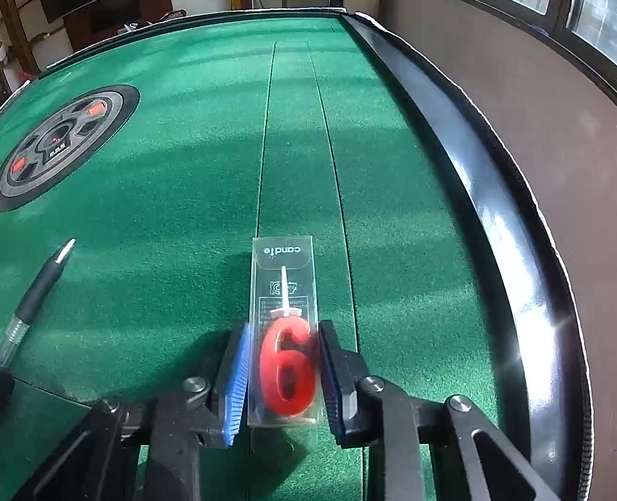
<question>Estimate the distance from the camera to the round control hub at column 63, row 143. Answer in cm. Round it. Use a full sentence.</question>
<answer>Along the camera's viewing axis, the round control hub at column 63, row 143 is 22 centimeters out.</answer>
<question>The counter at column 190, row 170 vs the spot at pixel column 87, row 40: is the first one farther from the camera? (Y/N)</question>
<answer>N</answer>
<question>How far into the scene is the spot at pixel column 214, row 162, counting from the camera in cm? Round it. Use a full sentence.</question>
<answer>From the look of it, the spot at pixel column 214, row 162 is 19 centimeters from the camera.</answer>
<question>Depth of the spot at pixel column 377, row 257 from the viewer in cm? Round it. Use a full sentence.</question>
<answer>The spot at pixel column 377, row 257 has a depth from the camera of 15 centimeters.</answer>
<question>Guess how far the spot at pixel column 54, row 269 is from the lens. Answer in cm. Round it. Use a full sentence.</question>
<answer>From the viewpoint of this photo, the spot at pixel column 54, row 269 is 11 centimeters away.</answer>
<question>Of the spot at pixel column 240, row 378 and the spot at pixel column 70, row 295, which one is farther from the camera? Use a full sentence.</question>
<answer>Out of the spot at pixel column 70, row 295 and the spot at pixel column 240, row 378, the one further from the camera is the spot at pixel column 70, row 295.</answer>
<question>distance camera the spot at pixel column 183, row 154
Answer in cm. Round it. Use a full sentence.</question>
<answer>The spot at pixel column 183, row 154 lies at roughly 20 centimeters from the camera.</answer>
